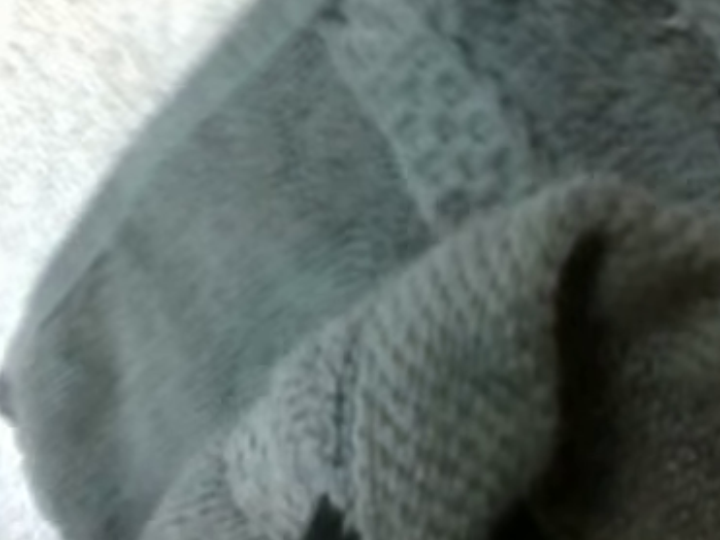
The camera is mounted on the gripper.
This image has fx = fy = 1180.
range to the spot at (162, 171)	9 inches
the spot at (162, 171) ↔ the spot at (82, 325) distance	3 inches
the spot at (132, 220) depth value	10 inches
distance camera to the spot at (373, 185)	7 inches
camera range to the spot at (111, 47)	9 inches
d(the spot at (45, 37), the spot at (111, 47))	1 inch
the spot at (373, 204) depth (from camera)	7 inches
